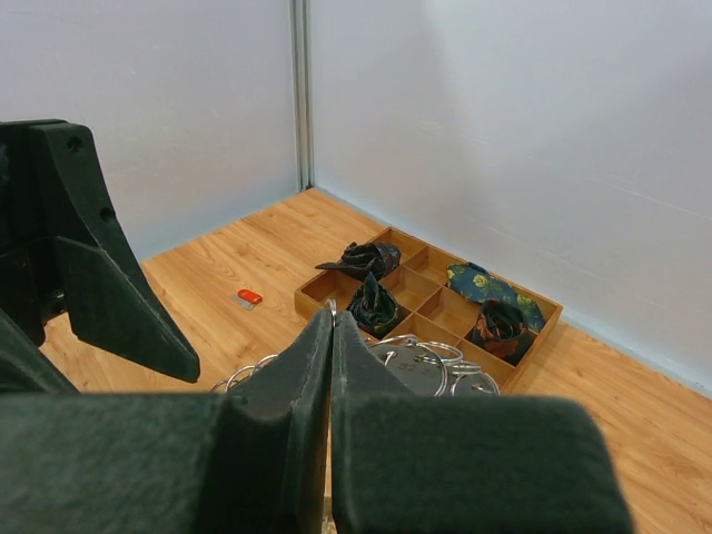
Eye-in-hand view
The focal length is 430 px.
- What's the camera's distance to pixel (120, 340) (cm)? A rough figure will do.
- around 20 cm
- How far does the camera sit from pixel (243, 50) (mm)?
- around 847 mm
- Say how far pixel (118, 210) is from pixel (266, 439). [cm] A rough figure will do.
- around 89 cm
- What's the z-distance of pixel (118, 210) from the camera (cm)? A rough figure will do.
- around 81 cm
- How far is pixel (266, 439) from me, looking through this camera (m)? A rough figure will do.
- around 0.04 m
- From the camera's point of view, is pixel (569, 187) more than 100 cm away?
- no
